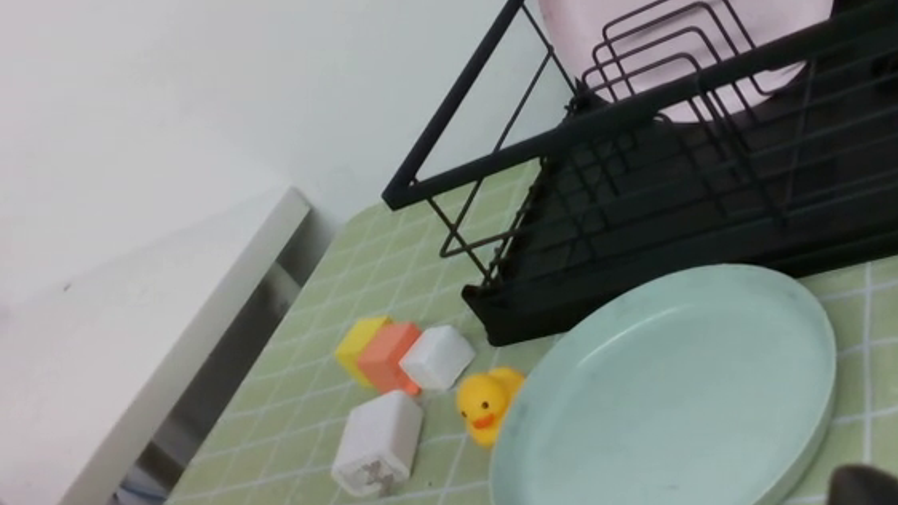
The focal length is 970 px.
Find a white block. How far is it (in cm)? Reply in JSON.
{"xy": [374, 457], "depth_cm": 57.3}
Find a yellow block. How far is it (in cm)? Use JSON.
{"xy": [360, 334], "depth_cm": 67.3}
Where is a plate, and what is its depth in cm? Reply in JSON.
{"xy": [673, 417], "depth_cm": 48.2}
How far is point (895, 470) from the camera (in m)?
0.391
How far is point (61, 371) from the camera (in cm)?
102.2
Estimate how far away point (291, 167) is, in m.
1.009
